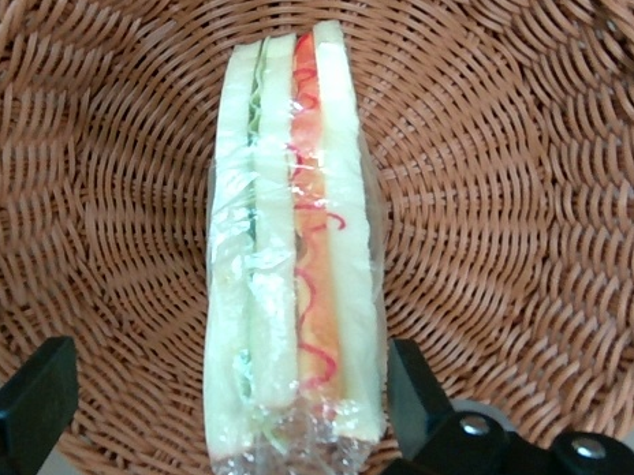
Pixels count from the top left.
**Question:** In the gripper's own coordinates, how far up or down is the sandwich at 297,265 from its approach axis?
1) 2.8 centimeters down 2) 2.8 centimeters up
**Answer:** 2

**Question:** Moving forward 10 centimeters along where it's aimed, does the hand stay short of the basket at 53,115?
1) Yes 2) No
**Answer:** 2

**Question:** Move the jaws to point at the basket at 53,115: how far each way?
1) 8.6 centimeters to the left, 6.7 centimeters down 2) 8.6 centimeters to the right, 6.7 centimeters up 3) 8.6 centimeters to the left, 6.7 centimeters up 4) 8.6 centimeters to the right, 6.7 centimeters down
**Answer:** 3

**Question:** By how much, and which way, is the sandwich at 297,265 off to the side of the gripper?
**Answer:** 1.8 centimeters to the right.

**Question:** What's the depth to the sandwich at 297,265?
1) 32.1 centimeters 2) 15.4 centimeters
**Answer:** 2

